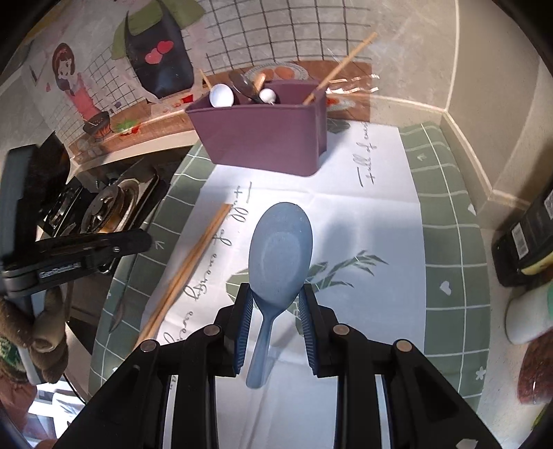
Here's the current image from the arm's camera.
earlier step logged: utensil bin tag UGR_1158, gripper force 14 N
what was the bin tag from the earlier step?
UGR_1158
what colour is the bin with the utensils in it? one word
Purple
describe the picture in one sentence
A black gripper is over a light blue spoon on a white and green leaf-patterned cloth, with wooden sticks beside it and a box of utensils behind.
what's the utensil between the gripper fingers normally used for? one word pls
Serving
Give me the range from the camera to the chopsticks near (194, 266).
Around 23 cm.
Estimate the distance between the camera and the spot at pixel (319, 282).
Maybe 20 cm.
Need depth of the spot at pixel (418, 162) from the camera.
It's roughly 25 cm from the lens.
